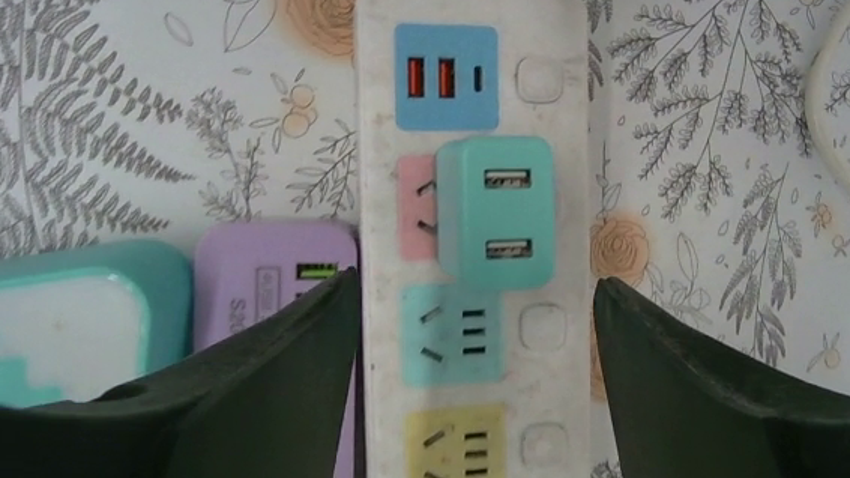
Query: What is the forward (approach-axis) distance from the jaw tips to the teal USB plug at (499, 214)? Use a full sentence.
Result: The along-axis distance from the fingertips to the teal USB plug at (499, 214) works out to 1.6 cm.
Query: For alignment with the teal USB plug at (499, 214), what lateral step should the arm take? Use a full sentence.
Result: With respect to the gripper tips, the lateral displacement of the teal USB plug at (499, 214) is 0.6 cm to the right.
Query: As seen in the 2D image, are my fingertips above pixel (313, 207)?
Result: No.
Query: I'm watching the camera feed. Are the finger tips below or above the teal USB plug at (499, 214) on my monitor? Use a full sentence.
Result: In the image, the finger tips are below the teal USB plug at (499, 214).
